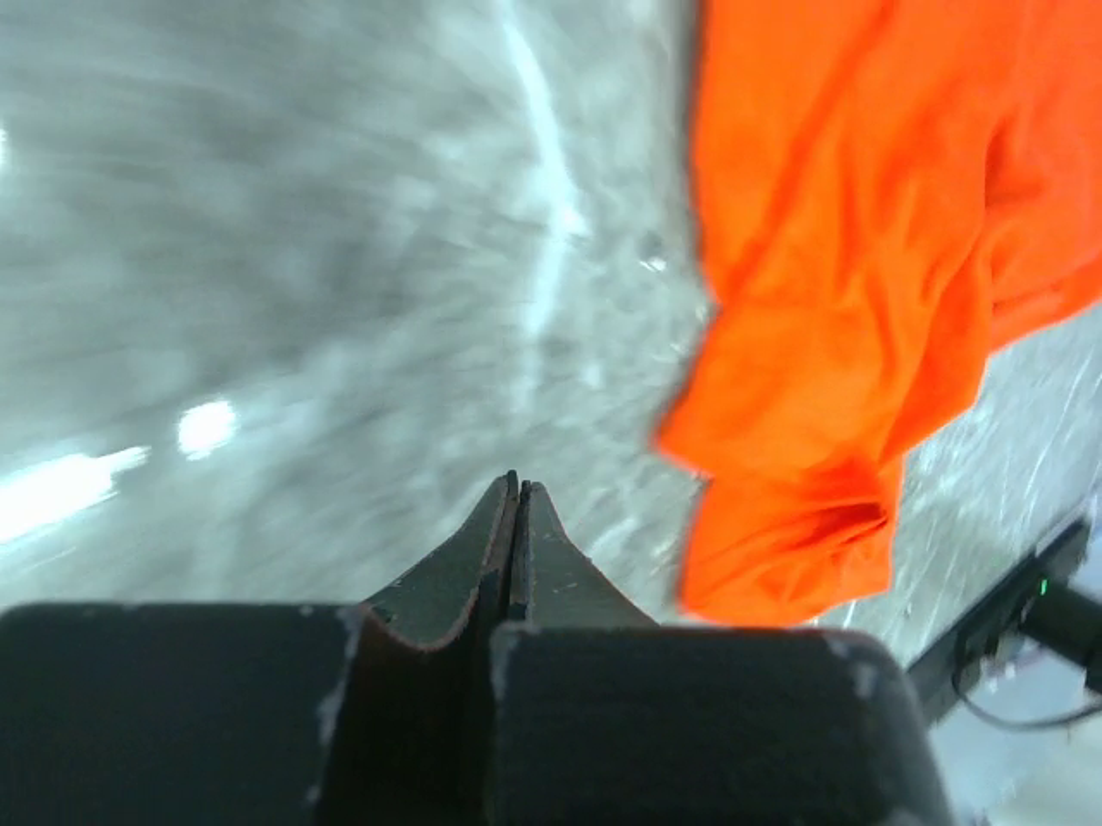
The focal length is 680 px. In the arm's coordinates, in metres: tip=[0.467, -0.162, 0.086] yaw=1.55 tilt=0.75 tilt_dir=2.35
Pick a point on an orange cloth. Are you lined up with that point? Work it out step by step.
Orange cloth: at (897, 154)
Where the gripper would land if lowered vertically: (402, 402)
Error right in the picture: about 0.203 m
Error up in the picture: about 0.073 m
Picture right, in the arm's axes = (cos(yaw), sin(yaw)) = (cos(1.55), sin(1.55)) = (0.021, 1.000)
Picture up, in the arm's axes = (-sin(yaw), cos(yaw)) = (-1.000, 0.021)
Move = error right * picture right + error up * picture up = 0.203 * (0.021, 1.000) + 0.073 * (-1.000, 0.021) = (-0.069, 0.205) m
Goal = tip + move = (0.467, -0.162) + (-0.069, 0.205) = (0.398, 0.043) m
Length of the move = sqrt((-0.069)^2 + 0.205^2) = 0.216 m
Lined up (within 0.02 m)? 0.216 >= 0.02, so no
